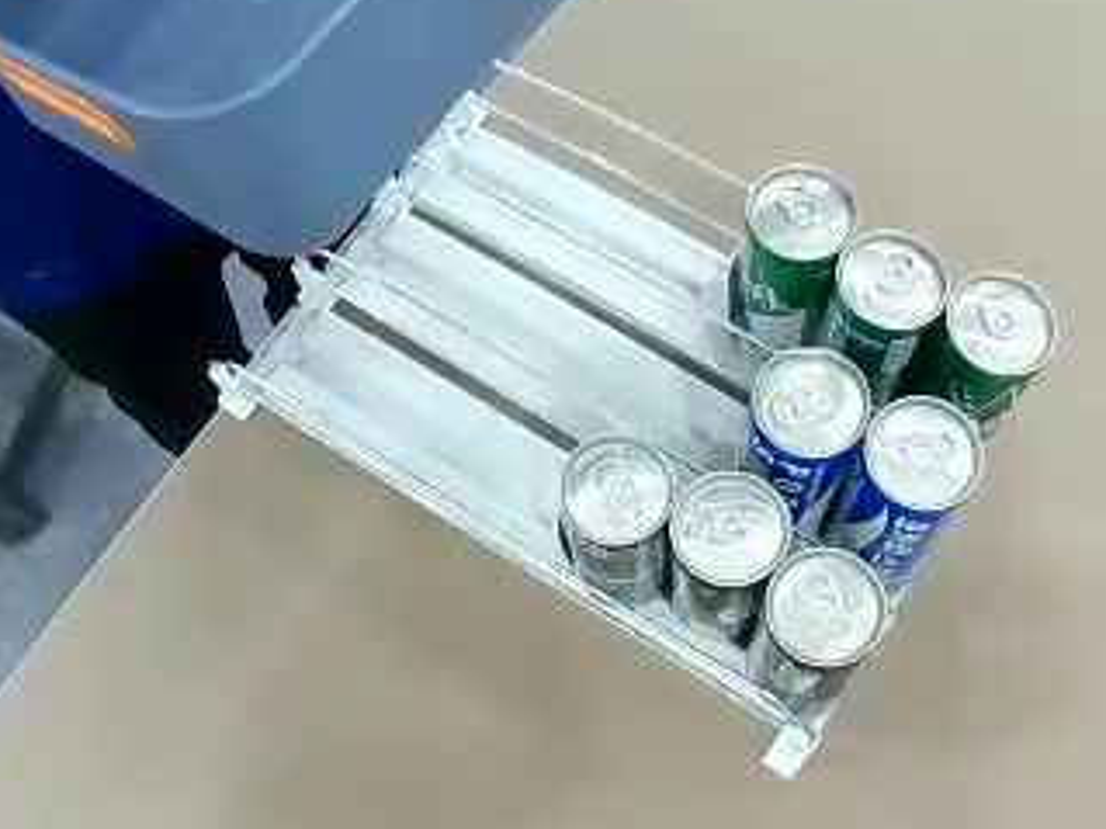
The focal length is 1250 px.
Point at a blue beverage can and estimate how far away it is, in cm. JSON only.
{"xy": [809, 397], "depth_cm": 52.0}
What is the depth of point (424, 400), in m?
0.691
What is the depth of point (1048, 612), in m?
0.614
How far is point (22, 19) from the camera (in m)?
0.481
